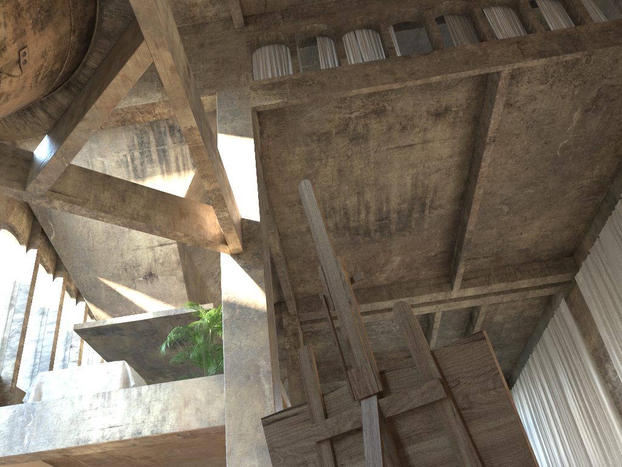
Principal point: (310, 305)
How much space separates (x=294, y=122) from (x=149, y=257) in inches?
151

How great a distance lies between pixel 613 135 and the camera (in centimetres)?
1154

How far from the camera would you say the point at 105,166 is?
33.0 feet

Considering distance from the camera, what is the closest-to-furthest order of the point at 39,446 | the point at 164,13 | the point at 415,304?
1. the point at 164,13
2. the point at 39,446
3. the point at 415,304

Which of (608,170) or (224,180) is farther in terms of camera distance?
(608,170)

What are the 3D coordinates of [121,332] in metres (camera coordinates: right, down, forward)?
(-3.59, 0.50, 10.10)

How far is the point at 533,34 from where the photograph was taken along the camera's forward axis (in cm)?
939

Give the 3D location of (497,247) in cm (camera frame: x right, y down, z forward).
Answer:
(511, -161, 1466)

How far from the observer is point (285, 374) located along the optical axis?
19.0 m

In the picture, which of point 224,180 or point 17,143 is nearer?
point 224,180

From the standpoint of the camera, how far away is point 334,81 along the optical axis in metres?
9.35

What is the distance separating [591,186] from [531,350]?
8439 mm

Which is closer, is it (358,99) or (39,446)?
(39,446)

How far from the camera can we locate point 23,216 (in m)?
10.2

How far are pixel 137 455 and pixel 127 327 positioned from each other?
2350 millimetres

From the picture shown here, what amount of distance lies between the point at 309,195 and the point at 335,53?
9.82 metres

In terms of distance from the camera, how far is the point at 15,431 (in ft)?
23.2

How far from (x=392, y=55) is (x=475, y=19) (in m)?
1.86

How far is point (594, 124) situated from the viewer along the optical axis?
11.2 meters

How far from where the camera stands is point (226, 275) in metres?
7.48

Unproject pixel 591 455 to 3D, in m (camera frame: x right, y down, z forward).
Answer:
(8.33, 4.43, 15.86)

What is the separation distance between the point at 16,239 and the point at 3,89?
4277 cm

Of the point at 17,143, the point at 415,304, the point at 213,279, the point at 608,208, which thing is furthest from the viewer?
the point at 415,304
